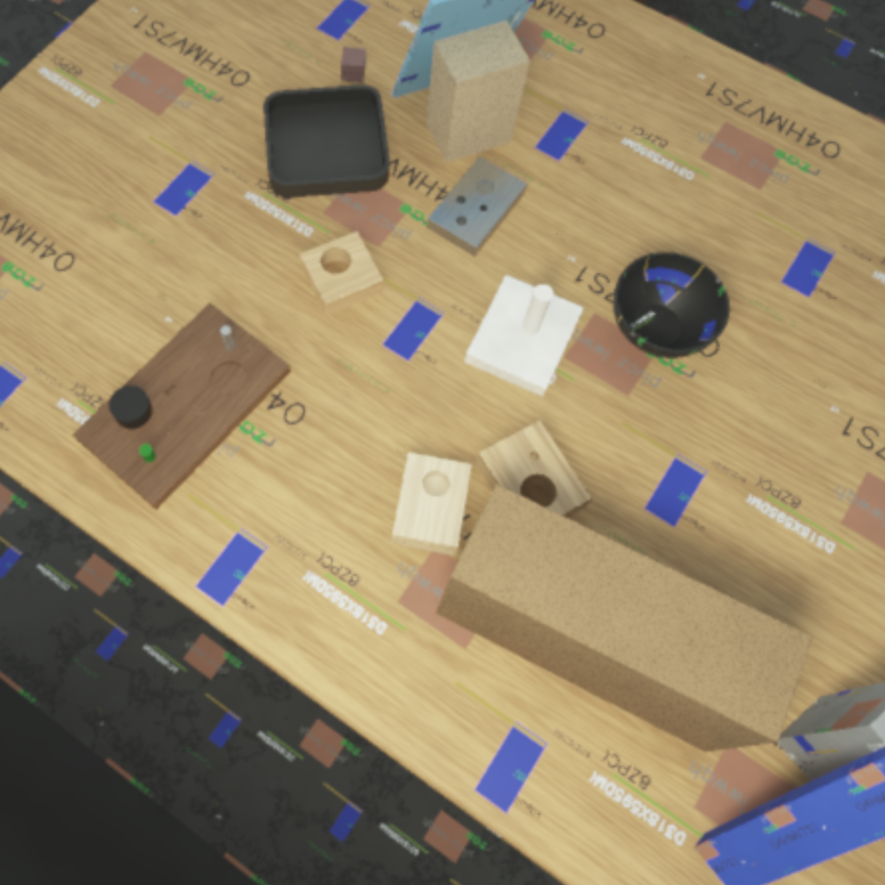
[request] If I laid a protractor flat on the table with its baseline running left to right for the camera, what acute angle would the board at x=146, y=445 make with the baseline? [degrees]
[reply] Roughly 51 deg
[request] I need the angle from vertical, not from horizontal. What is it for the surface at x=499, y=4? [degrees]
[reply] Roughly 21 deg
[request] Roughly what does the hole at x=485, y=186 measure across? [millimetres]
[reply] Roughly 20 millimetres
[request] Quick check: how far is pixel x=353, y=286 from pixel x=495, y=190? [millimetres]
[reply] Roughly 185 millimetres
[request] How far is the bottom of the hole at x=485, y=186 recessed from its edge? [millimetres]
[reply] Roughly 7 millimetres
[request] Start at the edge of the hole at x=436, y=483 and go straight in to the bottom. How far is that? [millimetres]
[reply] Roughly 14 millimetres
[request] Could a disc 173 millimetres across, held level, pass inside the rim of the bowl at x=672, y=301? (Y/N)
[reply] N
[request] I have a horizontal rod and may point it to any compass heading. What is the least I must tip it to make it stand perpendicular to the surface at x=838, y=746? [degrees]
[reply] Roughly 0 deg
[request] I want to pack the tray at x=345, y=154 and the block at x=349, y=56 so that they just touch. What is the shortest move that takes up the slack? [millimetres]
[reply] Roughly 22 millimetres
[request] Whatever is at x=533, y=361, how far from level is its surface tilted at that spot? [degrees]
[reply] Roughly 0 deg
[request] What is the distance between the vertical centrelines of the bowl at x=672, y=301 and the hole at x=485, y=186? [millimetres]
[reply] Roughly 222 millimetres
